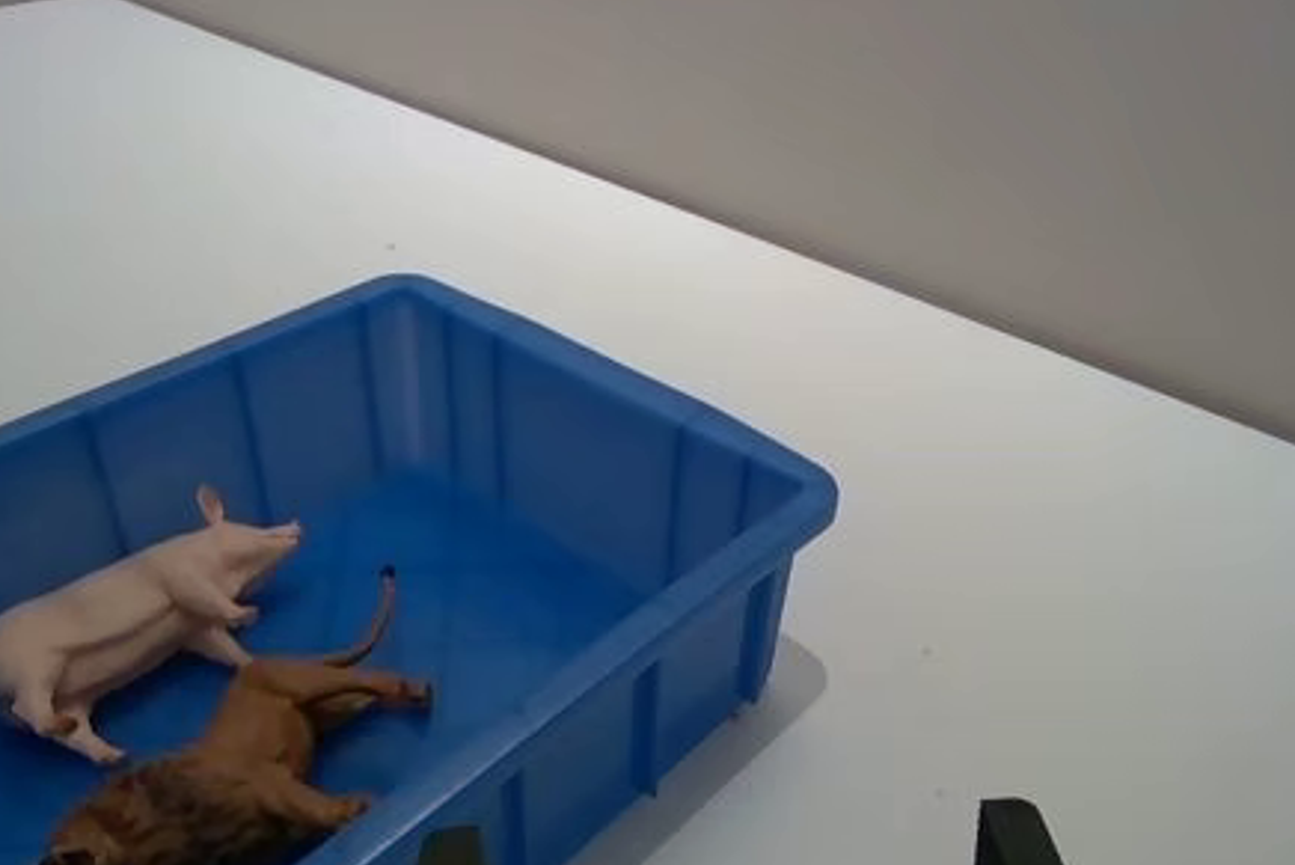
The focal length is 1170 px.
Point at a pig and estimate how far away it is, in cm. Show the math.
Location: (72, 643)
Opposite edges: (18, 717), (276, 526)
Size in pixels = √((276 − 18)² + (717 − 526)²) = 321 px
True size ≈ 8.5 cm
Distance from the camera = focal length × true size ÷ size in pixels = 1170 × 8.5 ÷ 321 = 31.0 cm
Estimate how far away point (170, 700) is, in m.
0.324
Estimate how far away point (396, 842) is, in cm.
21.2
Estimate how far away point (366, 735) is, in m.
0.321
